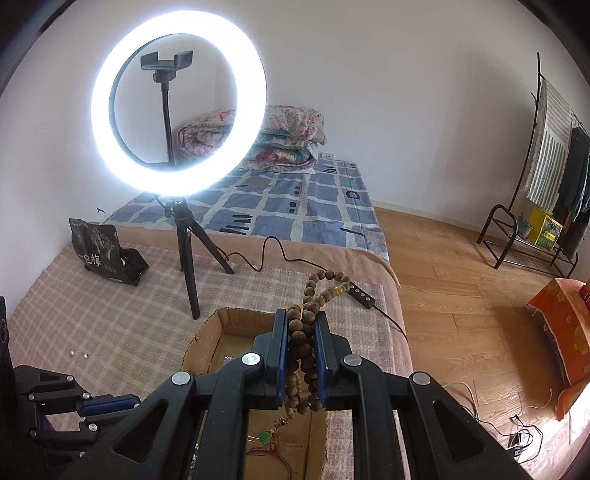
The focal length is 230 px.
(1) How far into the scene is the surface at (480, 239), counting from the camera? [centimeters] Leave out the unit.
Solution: 133.1
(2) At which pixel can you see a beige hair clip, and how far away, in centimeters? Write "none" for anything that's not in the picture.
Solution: none
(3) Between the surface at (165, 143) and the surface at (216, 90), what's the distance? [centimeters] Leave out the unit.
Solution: 61.7
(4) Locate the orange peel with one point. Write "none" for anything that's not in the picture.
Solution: none
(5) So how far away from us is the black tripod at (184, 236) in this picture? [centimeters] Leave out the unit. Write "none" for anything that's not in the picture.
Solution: 33.6
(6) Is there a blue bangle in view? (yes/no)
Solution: No.
